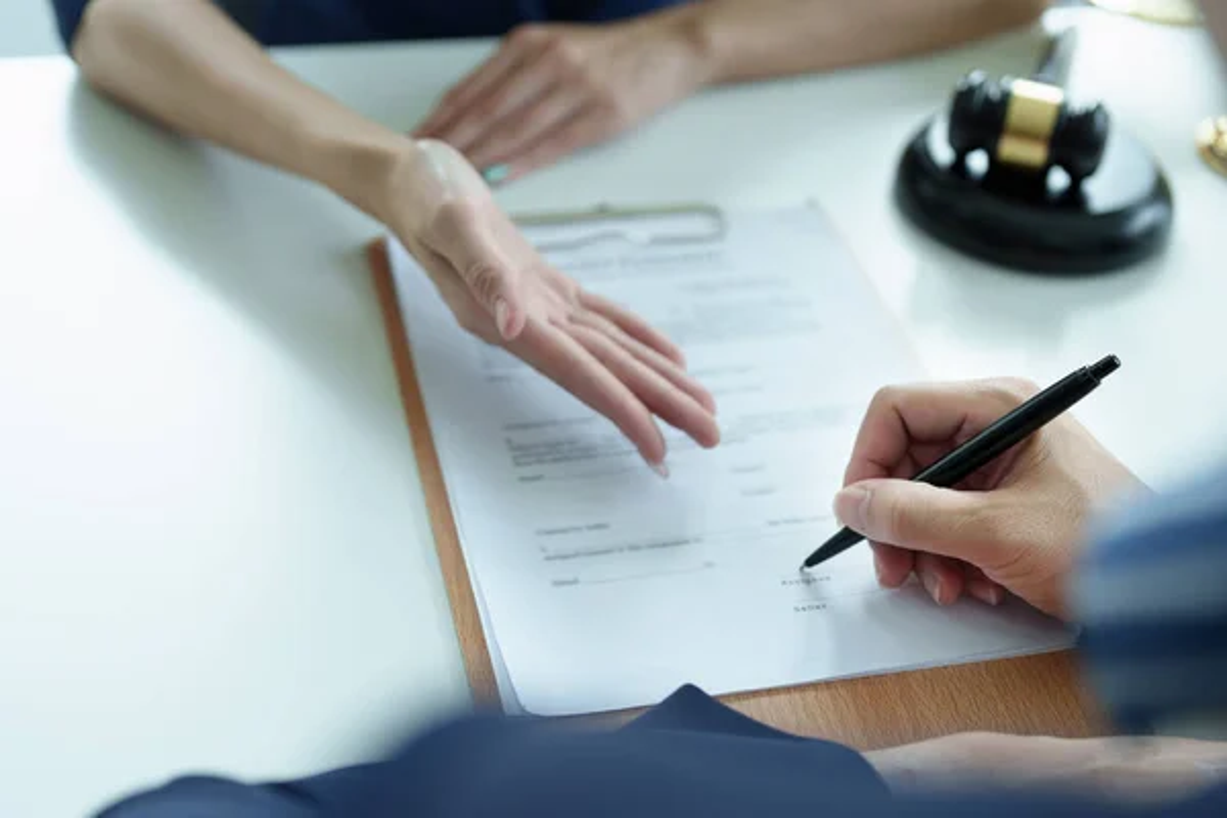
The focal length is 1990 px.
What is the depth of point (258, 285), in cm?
81.1
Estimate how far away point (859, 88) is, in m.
0.985
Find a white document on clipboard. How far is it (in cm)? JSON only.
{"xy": [720, 514], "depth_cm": 71.6}
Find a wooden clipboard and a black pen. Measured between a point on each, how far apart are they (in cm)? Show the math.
Wooden clipboard: at (780, 708), depth ≈ 64.5 cm
Black pen: at (990, 442), depth ≈ 68.5 cm
Gap in the image plane ≈ 11.4 cm
Depth gap = 68.5 - 64.5 = 4.0 cm
Straight-line distance = sqrt(gap in the image plane^2 + depth gap^2) = sqrt(11.4^2 + 4.0^2) = 12.1 cm
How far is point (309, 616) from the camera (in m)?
0.660
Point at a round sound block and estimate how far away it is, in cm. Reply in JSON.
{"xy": [1037, 207], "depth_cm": 84.7}
